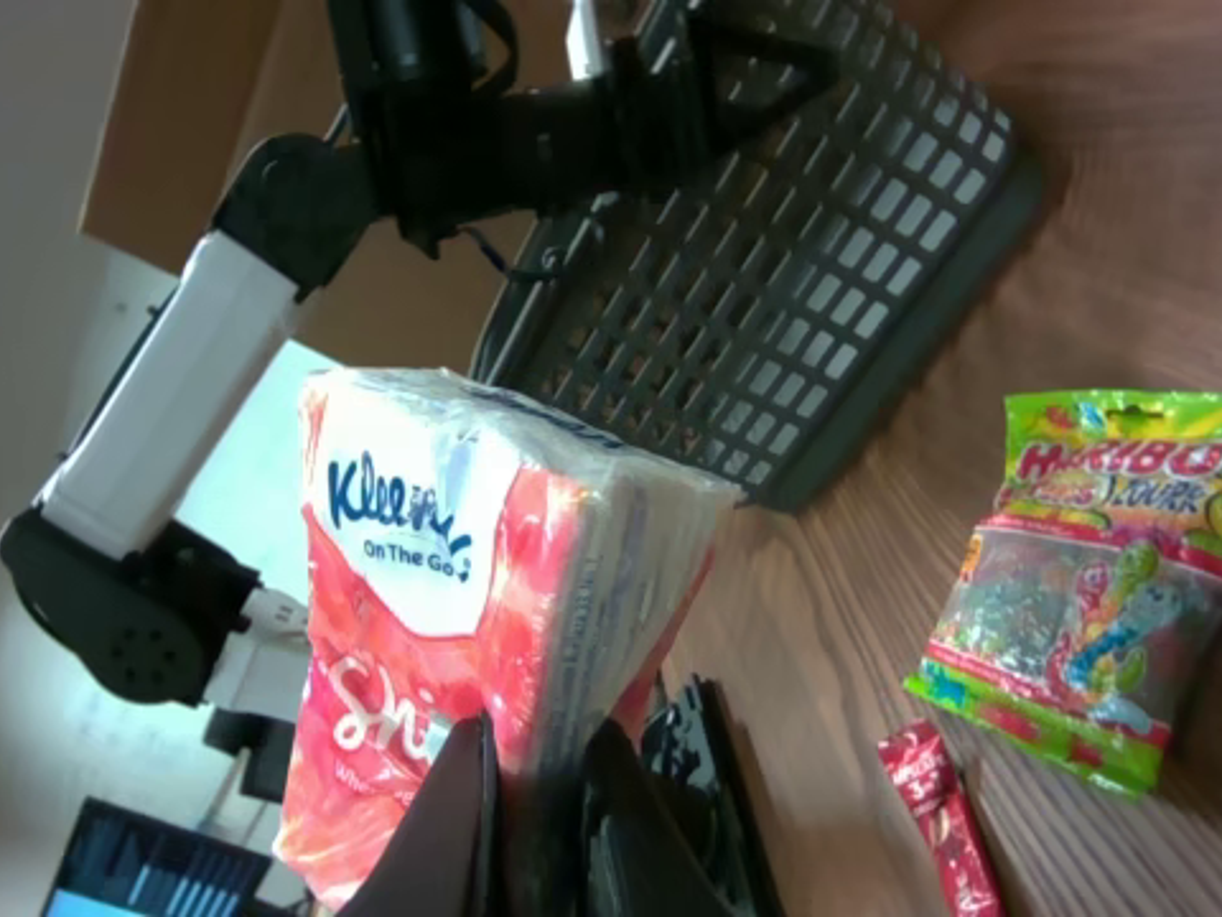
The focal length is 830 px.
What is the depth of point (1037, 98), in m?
0.619
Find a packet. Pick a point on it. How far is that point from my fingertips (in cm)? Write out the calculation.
Where the fingertips would meet: at (542, 759), depth ≈ 9.5 cm
Packet: at (1093, 594), depth ≈ 35.6 cm
Forward = object depth − fingertip depth = 35.6 − 9.5 = 26.1 cm
Right of the fingertips ≈ 23.9 cm
Down from the fingertips ≈ 2.6 cm
Total distance = √(forward² + right² + down²) = √(26.1² + 23.9² + 2.6²) = 35.5 cm
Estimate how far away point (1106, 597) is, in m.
0.351
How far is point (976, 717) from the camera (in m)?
0.396
